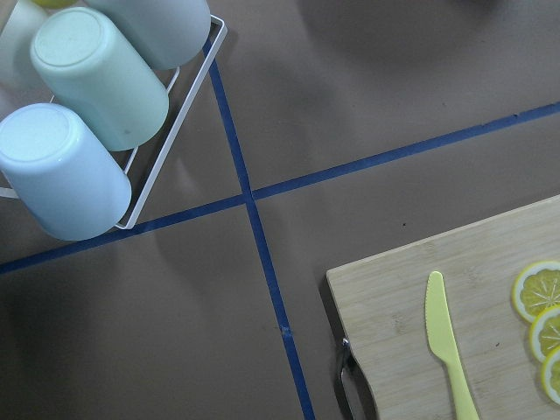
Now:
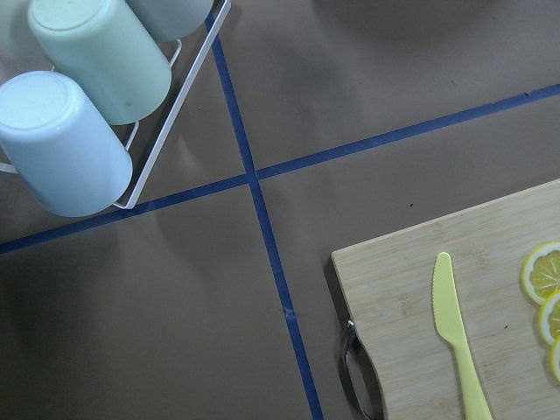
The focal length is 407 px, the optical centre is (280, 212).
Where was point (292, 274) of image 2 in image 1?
[288, 292]
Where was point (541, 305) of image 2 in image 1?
[532, 323]
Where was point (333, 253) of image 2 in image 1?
[328, 272]
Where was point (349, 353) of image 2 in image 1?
[344, 370]
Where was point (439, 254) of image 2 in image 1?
[432, 273]
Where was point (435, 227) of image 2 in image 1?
[427, 247]
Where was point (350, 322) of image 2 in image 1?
[345, 340]
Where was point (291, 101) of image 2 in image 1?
[286, 123]
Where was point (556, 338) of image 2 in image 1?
[547, 355]
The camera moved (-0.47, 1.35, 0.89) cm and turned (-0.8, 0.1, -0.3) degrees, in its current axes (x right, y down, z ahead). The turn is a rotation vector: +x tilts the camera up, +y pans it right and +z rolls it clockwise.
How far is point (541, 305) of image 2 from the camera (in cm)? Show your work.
In image 1: (532, 323)
Lens distortion: small
Without the rotation = (532, 323) rotated by (0.8, -0.1, 0.3) degrees = (530, 318)
Shift in y = 318 - 305 = 13 px
Pixels from centre = 318 - 212 = 106 px
Depth = (focal length · move down - pixels from centre · move ahead) / shift = (407 · 1.35 - 106 · 0.89) / 13 = (549.45 - 94.34) / 13 = 455.11 / 13 = 35.0 cm
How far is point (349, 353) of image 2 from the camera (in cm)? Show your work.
In image 1: (344, 370)
Lens distortion: small
Without the rotation = (344, 370) rotated by (0.8, -0.1, 0.3) degrees = (342, 364)
Shift in y = 364 - 353 = 11 px
Pixels from centre = 364 - 212 = 152 px
Depth = (focal length · move down - pixels from centre · move ahead) / shift = (407 · 1.35 - 152 · 0.89) / 11 = (549.45 - 135.28) / 11 = 414.17 / 11 = 37.7 cm
